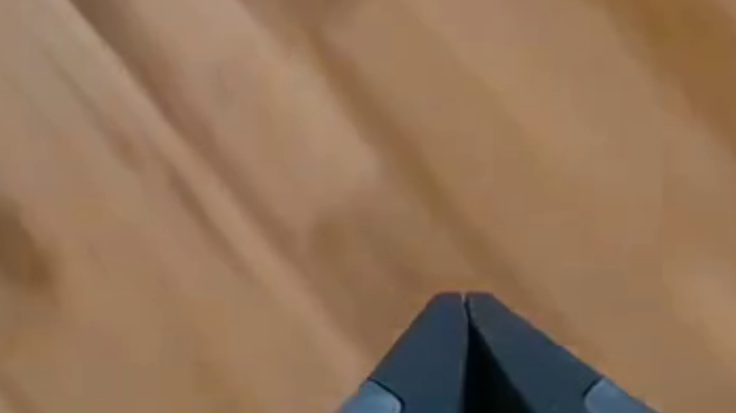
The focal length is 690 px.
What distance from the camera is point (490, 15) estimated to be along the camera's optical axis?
22.5 cm

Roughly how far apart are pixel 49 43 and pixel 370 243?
0.13 m

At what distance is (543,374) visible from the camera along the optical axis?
0.07 meters

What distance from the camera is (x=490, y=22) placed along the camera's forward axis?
0.23 meters

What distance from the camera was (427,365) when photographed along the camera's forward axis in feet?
0.25

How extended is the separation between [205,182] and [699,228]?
0.520 ft

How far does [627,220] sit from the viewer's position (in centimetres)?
21.2

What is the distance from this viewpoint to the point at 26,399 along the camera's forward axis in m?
0.22

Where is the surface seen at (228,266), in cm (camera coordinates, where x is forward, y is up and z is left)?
(22.1, -1.9, 4.4)

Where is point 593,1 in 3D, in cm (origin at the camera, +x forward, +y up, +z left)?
(22.2, 6.8, -7.5)

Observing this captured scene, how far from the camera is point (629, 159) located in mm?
214

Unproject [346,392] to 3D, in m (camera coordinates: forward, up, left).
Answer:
(0.213, -0.058, 0.006)

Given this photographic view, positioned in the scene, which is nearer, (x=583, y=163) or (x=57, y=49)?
(x=583, y=163)

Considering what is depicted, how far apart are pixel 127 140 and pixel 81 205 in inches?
1.02

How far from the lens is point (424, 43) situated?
0.23 m

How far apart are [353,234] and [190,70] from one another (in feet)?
0.26

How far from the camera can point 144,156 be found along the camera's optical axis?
0.23 m

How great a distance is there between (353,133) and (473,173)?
41 mm
